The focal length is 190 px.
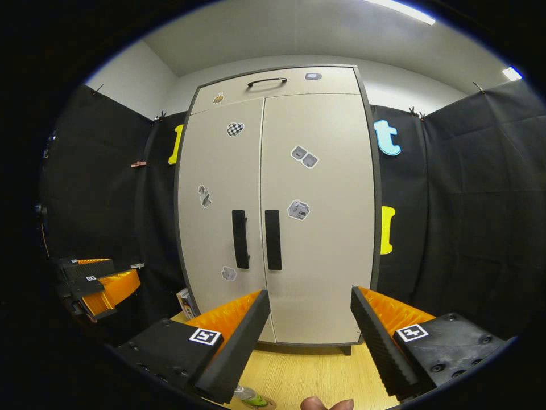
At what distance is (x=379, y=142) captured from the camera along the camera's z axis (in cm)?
93.5

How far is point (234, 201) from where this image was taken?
438 mm

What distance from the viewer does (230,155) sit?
1.456 feet

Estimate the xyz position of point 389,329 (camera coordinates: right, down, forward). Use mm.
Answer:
(57, 76, 60)

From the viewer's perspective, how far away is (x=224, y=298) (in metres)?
0.447

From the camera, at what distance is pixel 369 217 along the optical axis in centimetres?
35.6

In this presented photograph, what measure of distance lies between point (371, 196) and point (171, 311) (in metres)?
1.370

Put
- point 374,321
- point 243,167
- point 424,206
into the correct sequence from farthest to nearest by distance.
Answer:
point 424,206
point 243,167
point 374,321

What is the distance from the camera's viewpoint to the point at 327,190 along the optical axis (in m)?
0.375

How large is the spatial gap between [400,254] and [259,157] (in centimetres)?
108.2

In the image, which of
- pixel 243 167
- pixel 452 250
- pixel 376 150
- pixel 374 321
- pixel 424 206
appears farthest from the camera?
pixel 424 206

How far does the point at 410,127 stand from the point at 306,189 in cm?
121.9

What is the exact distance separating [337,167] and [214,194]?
12.19 inches

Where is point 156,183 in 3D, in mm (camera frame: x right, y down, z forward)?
(-742, -152, 976)

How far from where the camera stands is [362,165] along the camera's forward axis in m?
0.360

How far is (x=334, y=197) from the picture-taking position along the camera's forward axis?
37.2 centimetres

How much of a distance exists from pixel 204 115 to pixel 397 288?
1.486 metres

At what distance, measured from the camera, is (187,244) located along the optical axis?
1.509 feet

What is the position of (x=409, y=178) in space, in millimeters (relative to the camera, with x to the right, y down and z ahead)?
(875, -206, 928)

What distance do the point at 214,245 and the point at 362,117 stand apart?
0.528 meters

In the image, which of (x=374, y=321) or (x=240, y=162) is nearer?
(x=374, y=321)

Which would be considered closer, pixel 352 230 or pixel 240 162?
pixel 352 230
